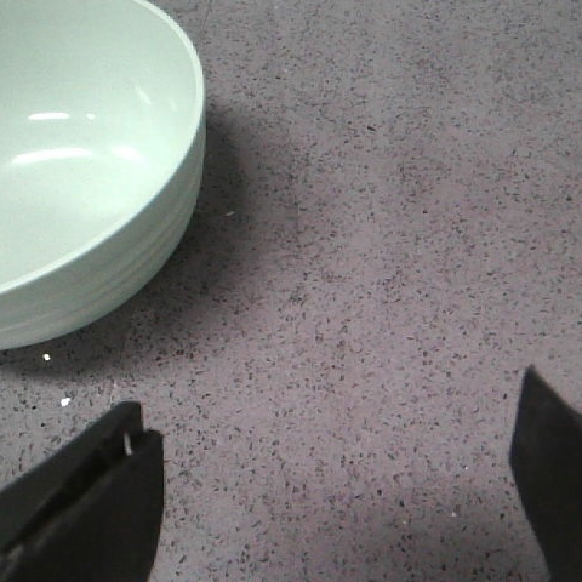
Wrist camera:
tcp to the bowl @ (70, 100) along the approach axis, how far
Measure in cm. 25.4
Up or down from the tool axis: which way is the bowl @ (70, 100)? up
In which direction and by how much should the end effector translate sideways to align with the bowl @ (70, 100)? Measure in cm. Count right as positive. -14.6
